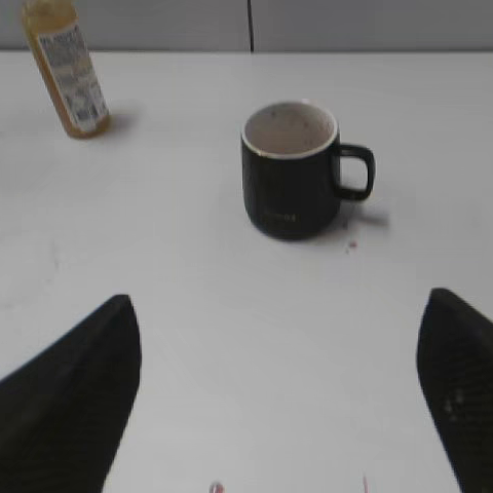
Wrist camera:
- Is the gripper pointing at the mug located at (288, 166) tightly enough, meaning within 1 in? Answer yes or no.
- No
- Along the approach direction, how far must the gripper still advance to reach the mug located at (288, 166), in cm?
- 27.4 cm
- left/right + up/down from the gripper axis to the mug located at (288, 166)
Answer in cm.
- Right: 1.0 cm; down: 4.5 cm
